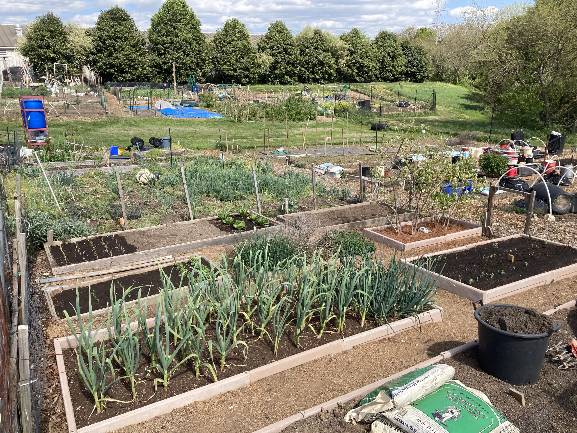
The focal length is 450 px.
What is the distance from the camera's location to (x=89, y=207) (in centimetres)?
821

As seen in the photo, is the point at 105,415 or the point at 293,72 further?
the point at 293,72

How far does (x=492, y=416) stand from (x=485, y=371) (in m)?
0.82

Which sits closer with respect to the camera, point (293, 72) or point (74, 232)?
point (74, 232)

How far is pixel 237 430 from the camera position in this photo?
10.2 ft

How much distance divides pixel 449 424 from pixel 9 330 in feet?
11.9

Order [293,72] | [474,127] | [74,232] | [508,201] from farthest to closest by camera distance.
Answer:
[293,72]
[474,127]
[508,201]
[74,232]

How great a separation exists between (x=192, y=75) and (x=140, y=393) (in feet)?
122

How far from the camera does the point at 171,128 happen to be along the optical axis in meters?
20.3

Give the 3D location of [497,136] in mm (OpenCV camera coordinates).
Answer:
(9311, -3573, 20219)

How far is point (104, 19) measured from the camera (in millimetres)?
36562

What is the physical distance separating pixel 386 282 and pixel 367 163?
32.4ft

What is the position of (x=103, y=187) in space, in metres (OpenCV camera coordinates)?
(-3.94, -0.61, 9.67)

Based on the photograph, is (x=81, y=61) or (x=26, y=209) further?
(x=81, y=61)

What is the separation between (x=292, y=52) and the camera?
4216cm

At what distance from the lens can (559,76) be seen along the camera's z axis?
2283cm

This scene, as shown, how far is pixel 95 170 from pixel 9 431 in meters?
9.48

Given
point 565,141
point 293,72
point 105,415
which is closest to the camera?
point 105,415

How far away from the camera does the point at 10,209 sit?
26.7ft

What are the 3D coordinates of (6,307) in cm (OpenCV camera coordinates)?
(-247, 80, 397)

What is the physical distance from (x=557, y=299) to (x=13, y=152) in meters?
12.7

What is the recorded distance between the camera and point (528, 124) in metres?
25.3

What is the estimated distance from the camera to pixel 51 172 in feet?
32.2
